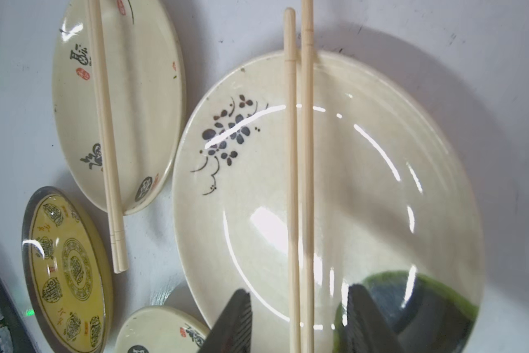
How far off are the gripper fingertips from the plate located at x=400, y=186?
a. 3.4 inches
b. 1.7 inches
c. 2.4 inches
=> c
